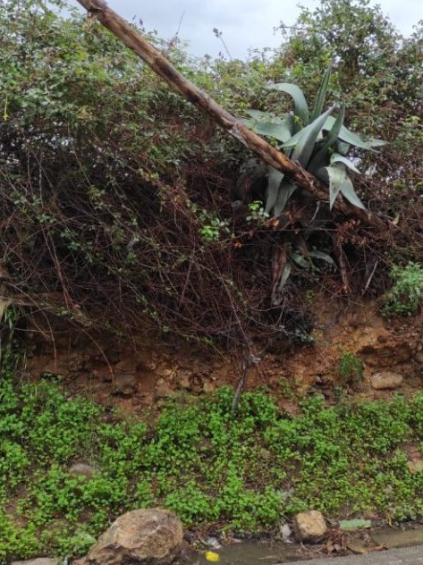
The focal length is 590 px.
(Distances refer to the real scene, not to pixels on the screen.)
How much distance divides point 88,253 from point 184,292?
86 cm

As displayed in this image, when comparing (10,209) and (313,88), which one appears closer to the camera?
(10,209)

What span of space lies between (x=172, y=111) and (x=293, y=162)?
1.11m

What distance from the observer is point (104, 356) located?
208 inches

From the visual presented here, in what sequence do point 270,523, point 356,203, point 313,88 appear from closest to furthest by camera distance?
point 270,523, point 356,203, point 313,88

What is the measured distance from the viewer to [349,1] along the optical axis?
6.40m

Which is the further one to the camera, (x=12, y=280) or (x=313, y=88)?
(x=313, y=88)

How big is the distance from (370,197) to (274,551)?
333 cm

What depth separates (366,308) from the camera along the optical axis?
573 cm

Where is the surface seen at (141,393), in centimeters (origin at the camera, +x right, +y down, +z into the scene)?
(-62, 99, 525)

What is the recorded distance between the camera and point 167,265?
16.4ft

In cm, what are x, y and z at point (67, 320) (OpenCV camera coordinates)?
(-126, 34, 525)

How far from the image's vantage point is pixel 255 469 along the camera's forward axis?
4.67 m

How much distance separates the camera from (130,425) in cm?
491

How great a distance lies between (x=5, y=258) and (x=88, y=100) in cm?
145

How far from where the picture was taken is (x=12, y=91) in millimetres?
4454

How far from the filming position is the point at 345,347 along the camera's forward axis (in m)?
5.53

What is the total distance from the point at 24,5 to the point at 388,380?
450 cm

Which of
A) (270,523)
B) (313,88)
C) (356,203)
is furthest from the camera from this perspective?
(313,88)

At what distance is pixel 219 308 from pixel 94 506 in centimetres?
190

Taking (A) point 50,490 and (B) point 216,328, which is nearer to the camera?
(A) point 50,490

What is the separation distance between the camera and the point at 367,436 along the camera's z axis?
5.00 m

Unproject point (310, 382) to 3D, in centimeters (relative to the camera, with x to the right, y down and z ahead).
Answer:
(92, 92, 541)
